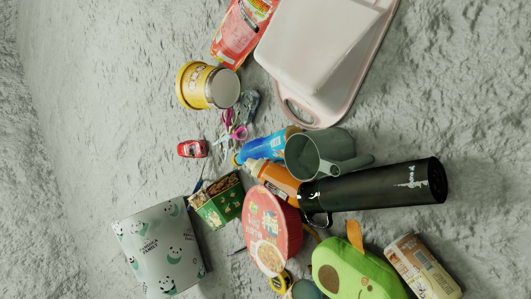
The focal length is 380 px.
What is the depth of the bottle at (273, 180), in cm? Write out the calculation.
Edges: (245, 162), (300, 207)
Physical size across the view: about 14.2 cm
Size in the image = sqrt((300 - 245)^2 + (207 - 162)^2) = 71 px
Distance from the camera = focal length * physical size / size in the image = 380 * 14.2 / 71 = 76.0 cm
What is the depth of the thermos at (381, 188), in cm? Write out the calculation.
Edges: (300, 208), (446, 176)
Physical size across the view: about 24.4 cm
Size in the image = sqrt((446 - 300)^2 + (208 - 176)^2) = 149 px
Distance from the camera = focal length * physical size / size in the image = 380 * 24.4 / 149 = 62.2 cm
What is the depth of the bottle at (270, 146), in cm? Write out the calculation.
Edges: (230, 159), (302, 131)
Physical size across the view: about 16.7 cm
Size in the image = sqrt((302 - 230)^2 + (159 - 131)^2) = 77 px
Distance from the camera = focal length * physical size / size in the image = 380 * 16.7 / 77 = 82.4 cm
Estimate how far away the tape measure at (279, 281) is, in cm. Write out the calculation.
Edges: (271, 288), (290, 277)
Physical size across the view: about 5.2 cm
Size in the image = sqrt((290 - 271)^2 + (288 - 277)^2) = 22 px
Distance from the camera = focal length * physical size / size in the image = 380 * 5.2 / 22 = 89.8 cm
